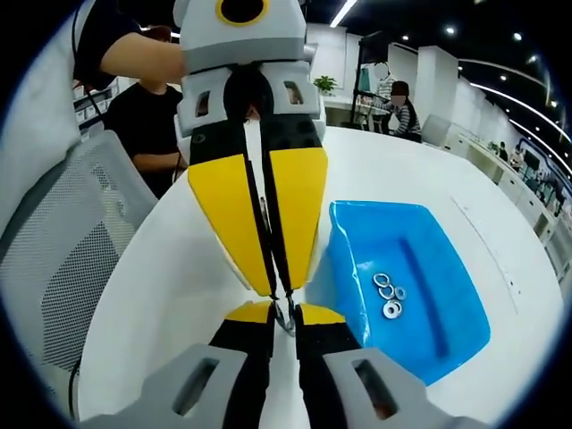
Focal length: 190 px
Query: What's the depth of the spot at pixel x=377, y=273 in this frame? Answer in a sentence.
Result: It's roughly 17.2 cm from the lens.
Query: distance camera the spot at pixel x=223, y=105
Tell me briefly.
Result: 7.3 cm from the camera.
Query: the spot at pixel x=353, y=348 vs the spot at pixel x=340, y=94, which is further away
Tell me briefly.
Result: Farther: the spot at pixel x=340, y=94
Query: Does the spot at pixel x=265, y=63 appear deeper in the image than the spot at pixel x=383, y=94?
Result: no
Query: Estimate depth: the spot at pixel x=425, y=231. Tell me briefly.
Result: Around 17.0 cm.
